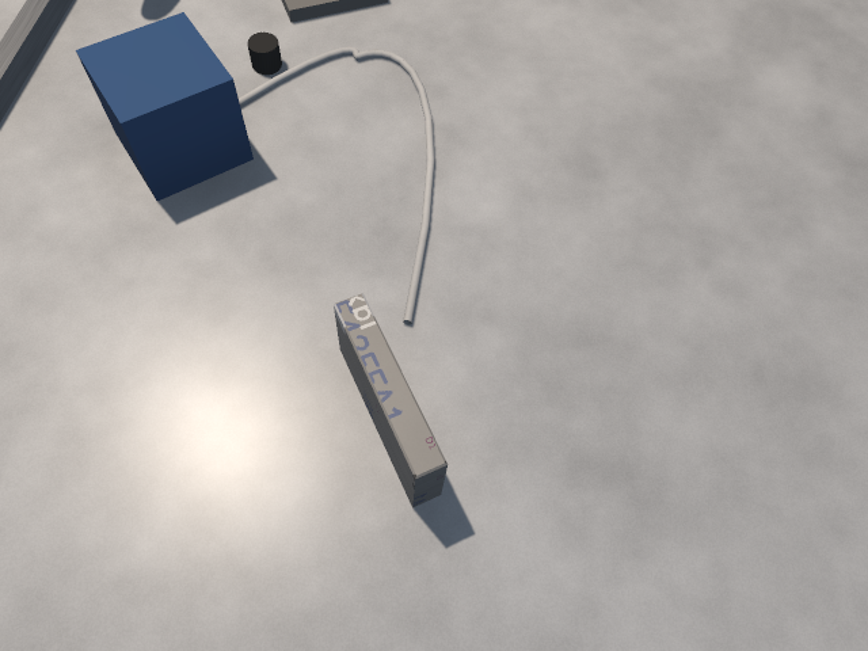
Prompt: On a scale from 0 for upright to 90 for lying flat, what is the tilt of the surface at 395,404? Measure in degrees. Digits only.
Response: 90

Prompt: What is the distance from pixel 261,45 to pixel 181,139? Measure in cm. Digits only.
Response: 9

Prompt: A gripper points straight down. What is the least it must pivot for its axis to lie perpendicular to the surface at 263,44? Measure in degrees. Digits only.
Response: 0

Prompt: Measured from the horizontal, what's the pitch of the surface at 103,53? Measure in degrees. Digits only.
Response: 0

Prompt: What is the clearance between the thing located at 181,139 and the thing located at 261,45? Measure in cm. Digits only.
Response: 3

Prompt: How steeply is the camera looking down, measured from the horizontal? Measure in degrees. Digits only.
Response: 61

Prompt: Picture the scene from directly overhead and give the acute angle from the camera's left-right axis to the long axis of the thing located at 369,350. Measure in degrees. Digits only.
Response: 65

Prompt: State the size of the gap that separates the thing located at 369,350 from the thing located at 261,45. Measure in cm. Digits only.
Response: 18

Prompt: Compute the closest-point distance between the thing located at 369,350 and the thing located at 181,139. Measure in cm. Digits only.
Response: 12

